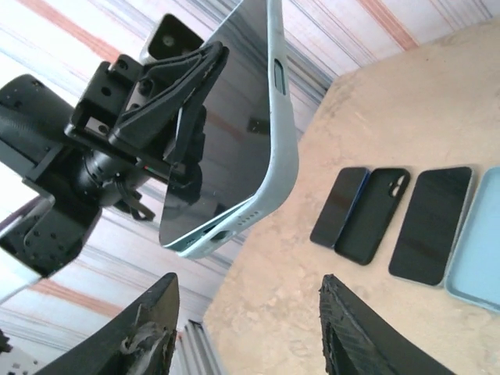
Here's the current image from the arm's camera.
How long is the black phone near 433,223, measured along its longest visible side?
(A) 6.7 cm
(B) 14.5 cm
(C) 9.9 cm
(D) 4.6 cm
B
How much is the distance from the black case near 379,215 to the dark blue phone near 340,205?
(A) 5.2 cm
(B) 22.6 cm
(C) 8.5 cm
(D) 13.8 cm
C
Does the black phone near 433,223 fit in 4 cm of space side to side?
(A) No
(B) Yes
A
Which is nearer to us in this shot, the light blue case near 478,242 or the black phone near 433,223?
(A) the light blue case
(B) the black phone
A
